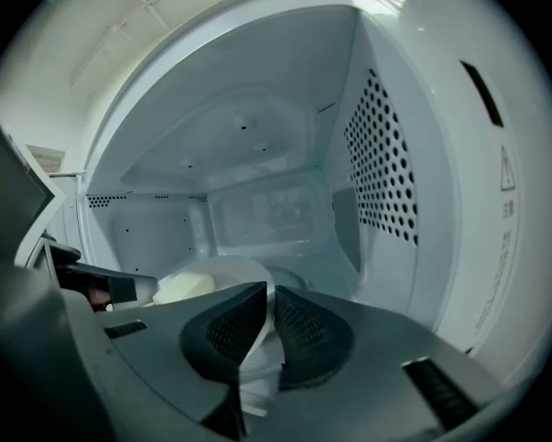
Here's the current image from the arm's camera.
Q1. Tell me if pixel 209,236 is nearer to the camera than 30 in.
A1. yep

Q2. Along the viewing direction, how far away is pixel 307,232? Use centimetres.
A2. 29.5 cm

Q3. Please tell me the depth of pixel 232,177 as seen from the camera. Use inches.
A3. 10.1 in

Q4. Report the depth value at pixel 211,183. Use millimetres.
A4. 267 mm

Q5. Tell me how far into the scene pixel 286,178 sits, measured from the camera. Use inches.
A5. 11.1 in

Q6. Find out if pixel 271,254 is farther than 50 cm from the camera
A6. nope

